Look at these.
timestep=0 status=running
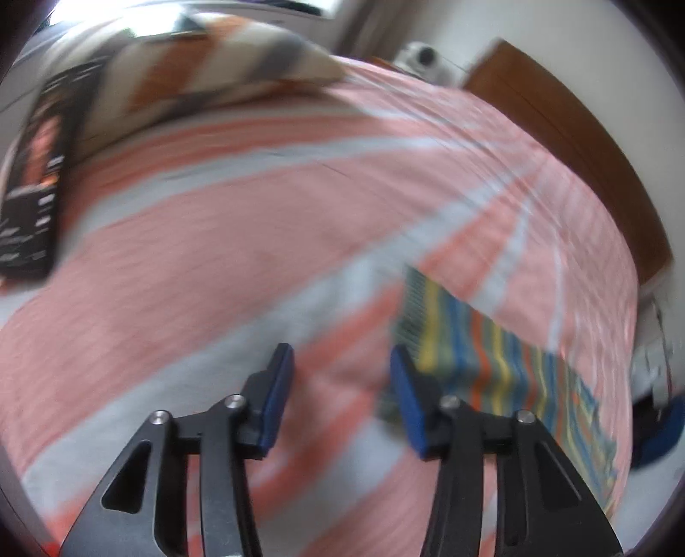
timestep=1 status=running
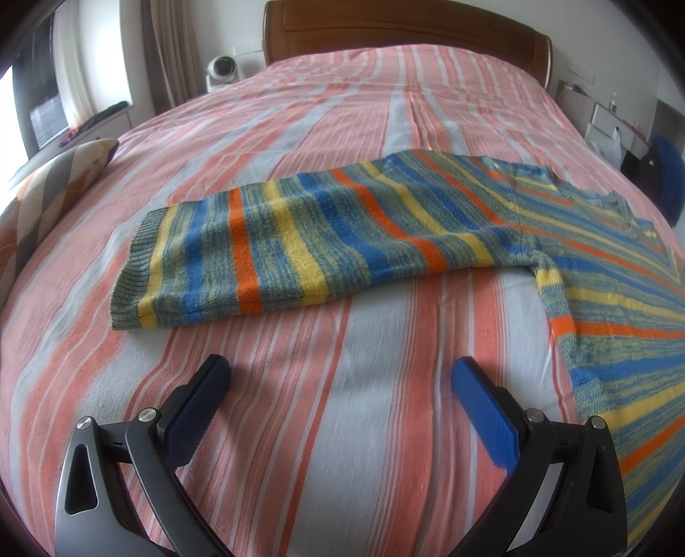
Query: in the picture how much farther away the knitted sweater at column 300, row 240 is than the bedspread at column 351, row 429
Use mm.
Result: Approximately 56mm.
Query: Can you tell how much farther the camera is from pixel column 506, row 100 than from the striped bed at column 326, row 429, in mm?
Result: Approximately 665mm.
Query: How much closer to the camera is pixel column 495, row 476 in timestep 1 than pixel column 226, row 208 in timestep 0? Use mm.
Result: 84mm.
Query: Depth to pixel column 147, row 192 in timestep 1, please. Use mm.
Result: Approximately 188mm.
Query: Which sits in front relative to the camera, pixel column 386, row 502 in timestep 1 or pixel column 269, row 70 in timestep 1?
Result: Pixel column 386, row 502 in timestep 1.
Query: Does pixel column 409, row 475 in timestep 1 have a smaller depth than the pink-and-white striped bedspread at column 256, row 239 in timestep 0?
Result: Yes.
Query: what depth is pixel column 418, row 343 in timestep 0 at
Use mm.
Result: Approximately 151mm.
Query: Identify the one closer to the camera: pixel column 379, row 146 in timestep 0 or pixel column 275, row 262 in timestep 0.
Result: Pixel column 275, row 262 in timestep 0.
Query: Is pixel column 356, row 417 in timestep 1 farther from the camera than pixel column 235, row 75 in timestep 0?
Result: No.
